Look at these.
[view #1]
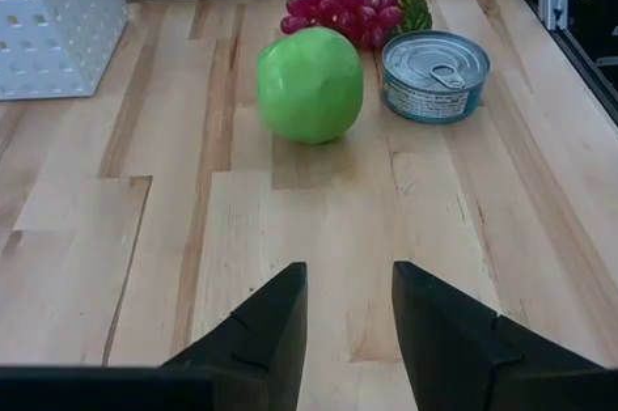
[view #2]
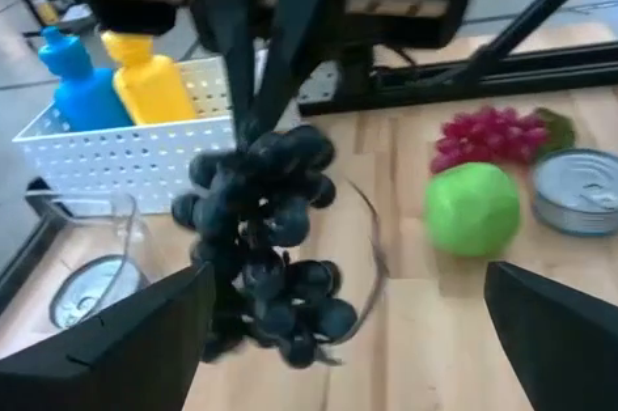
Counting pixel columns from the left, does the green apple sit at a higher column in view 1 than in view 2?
no
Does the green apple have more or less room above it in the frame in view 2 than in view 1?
more
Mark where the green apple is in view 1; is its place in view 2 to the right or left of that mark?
right
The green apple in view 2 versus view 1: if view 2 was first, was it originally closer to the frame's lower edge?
yes
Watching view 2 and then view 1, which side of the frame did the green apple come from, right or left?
right
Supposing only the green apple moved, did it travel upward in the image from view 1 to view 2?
no
